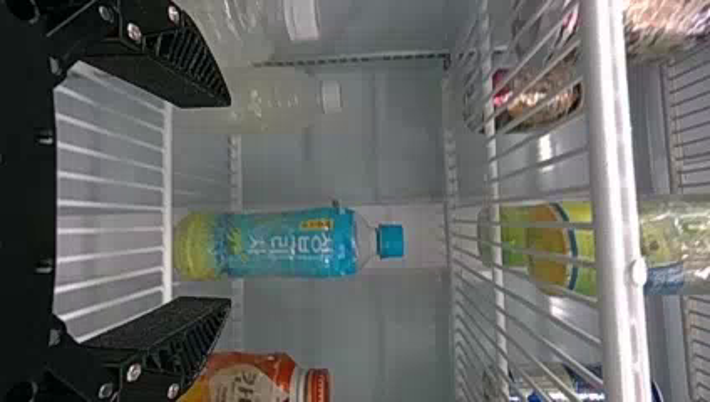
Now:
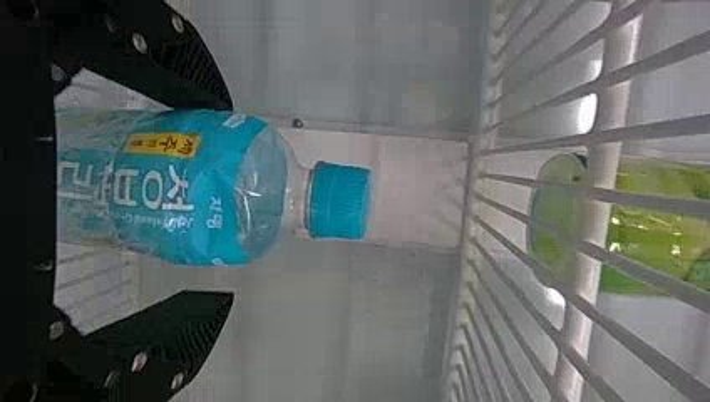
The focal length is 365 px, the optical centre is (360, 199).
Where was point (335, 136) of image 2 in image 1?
[363, 208]
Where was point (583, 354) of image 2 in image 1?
[501, 285]
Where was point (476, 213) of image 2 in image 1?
[454, 244]
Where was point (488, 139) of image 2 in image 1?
[454, 201]
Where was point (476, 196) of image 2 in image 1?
[452, 234]
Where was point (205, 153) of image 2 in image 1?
[336, 226]
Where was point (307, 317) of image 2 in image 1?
[355, 329]
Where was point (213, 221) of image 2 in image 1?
[341, 255]
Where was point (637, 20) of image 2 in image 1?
[495, 162]
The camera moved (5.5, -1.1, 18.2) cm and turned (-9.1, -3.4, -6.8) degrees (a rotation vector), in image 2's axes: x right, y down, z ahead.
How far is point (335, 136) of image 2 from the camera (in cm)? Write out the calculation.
Same point in image 1: (363, 208)
Lens distortion: small
Corrected for the turn = (363, 208) rotated by (9.1, 3.4, 6.8) degrees = (387, 151)
Disparity in x = 387 − 335 = 52 px
Pixels from centre = 387 − 360 = 27 px
Depth = (focal length × move right − pixels from centre × move ahead) ÷ disparity = (365 × 5.5 − 27 × 18.2) ÷ 52 = (2007.5 − 491.4) ÷ 52 = 1516.1 ÷ 52 = 29.2 cm
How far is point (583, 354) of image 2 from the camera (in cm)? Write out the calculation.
Same point in image 1: (501, 285)
Lens distortion: small
Corrected for the turn = (501, 285) rotated by (9.1, 3.4, 6.8) degrees = (514, 244)
Disparity in y = 244 − 354 = -110 px
Pixels from centre = 244 − 199 = 45 px
Depth = (focal length × move down − pixels from centre × move ahead) ÷ disparity = (365 × (-1.1) − 45 × 18.2) ÷ (-110) = (-401.5 − 819) ÷ (-110) = -1220.5 ÷ (-110) = 11.1 cm
